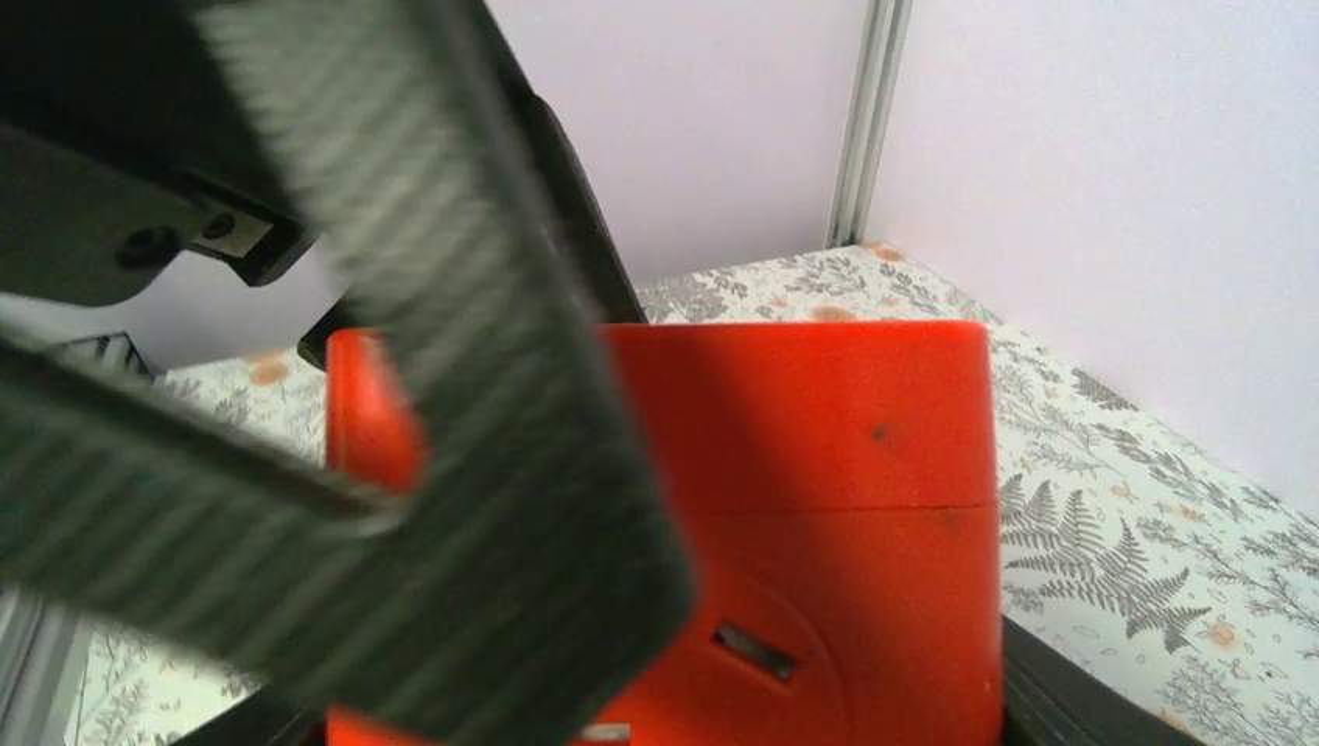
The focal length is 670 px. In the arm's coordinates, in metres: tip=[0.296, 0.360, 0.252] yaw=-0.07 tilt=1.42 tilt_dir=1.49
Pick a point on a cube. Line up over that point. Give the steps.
Cube: at (826, 465)
Going straight down, the gripper lands: below the image
Error right in the image ≈ 0.009 m
Error up in the image ≈ -0.018 m, after correcting for the viewing angle (in raw pixels, the point is above the landing spot)
Image right, in the arm's axes = (cos(yaw), sin(yaw)) = (cos(-0.07), sin(-0.07)) = (0.998, -0.070)
Image up, in the arm's axes = (-sin(yaw), cos(yaw)) = (0.070, 0.998)
Move = error right · image right + error up · image up = 0.009 · (0.998, -0.070) + (-0.018) · (0.070, 0.998) = (0.008, -0.019) m
Goal = tip + move = (0.296, 0.360) + (0.008, -0.019) = (0.304, 0.341) m
Distance to move = √(0.008² + (-0.019)²) = 0.021 m
Lined up before the move (within 0.02 m)? 0.021 ≥ 0.02, so no
